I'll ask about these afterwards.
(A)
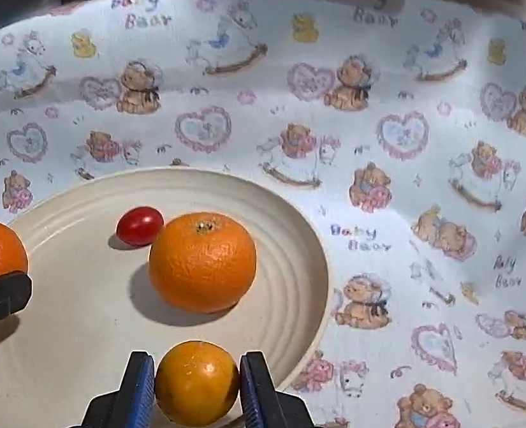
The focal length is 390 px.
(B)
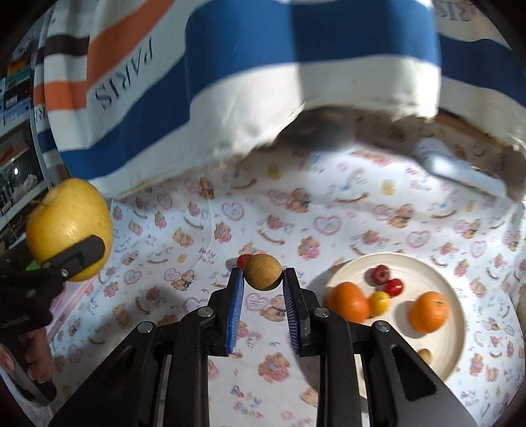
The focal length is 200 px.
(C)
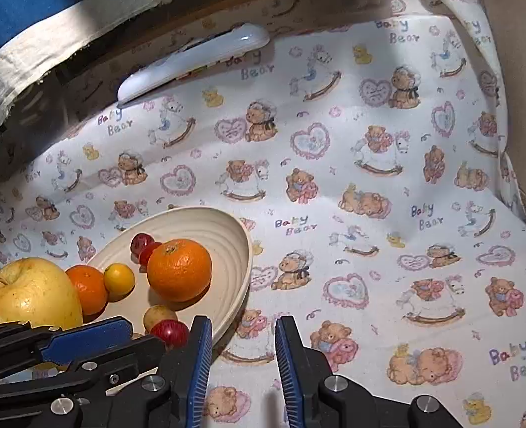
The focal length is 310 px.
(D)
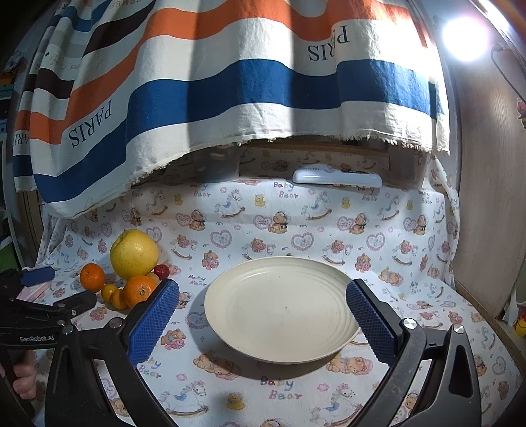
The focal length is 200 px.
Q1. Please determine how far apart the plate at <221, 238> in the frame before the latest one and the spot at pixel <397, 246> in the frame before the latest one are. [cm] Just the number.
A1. 15.4

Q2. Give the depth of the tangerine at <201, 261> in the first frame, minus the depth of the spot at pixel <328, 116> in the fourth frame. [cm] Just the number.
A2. -13.1

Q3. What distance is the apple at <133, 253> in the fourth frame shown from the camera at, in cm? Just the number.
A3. 24.7

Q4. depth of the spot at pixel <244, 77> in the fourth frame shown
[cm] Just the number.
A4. 19.7

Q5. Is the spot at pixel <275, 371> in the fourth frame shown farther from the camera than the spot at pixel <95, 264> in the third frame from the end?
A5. yes

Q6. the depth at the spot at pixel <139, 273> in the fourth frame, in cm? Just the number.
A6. 25.6

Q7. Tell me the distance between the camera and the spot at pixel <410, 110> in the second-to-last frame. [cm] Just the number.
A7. 23.1

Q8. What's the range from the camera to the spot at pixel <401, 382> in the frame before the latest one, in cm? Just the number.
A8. 13.6

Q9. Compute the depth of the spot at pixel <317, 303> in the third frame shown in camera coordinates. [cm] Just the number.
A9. 19.2

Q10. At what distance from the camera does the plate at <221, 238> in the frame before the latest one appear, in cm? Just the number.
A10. 26.3

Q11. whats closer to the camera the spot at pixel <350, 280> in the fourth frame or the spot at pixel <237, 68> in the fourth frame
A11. spot at pixel <237, 68> in the fourth frame

